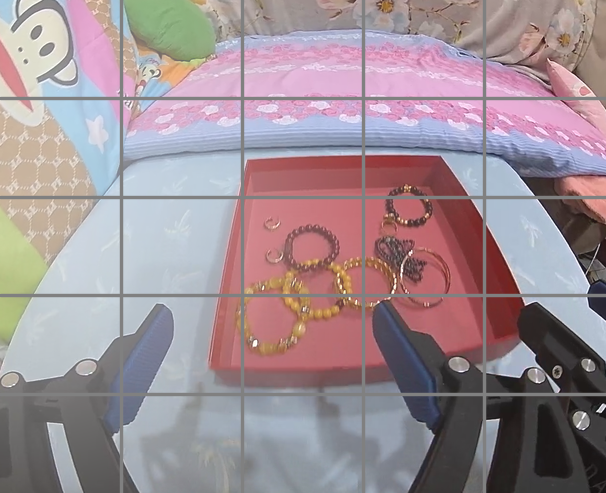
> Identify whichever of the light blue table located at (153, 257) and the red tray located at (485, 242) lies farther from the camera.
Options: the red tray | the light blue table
the light blue table
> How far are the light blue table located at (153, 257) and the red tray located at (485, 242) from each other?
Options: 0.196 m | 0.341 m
0.341 m
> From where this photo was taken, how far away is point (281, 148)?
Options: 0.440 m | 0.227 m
0.440 m
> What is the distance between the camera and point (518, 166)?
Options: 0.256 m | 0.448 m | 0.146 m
0.448 m
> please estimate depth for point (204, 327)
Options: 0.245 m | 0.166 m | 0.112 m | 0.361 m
0.245 m
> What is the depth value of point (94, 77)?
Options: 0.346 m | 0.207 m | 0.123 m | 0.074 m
0.346 m
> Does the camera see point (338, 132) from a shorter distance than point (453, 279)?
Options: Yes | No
No
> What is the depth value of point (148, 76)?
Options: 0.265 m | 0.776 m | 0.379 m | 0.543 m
0.543 m
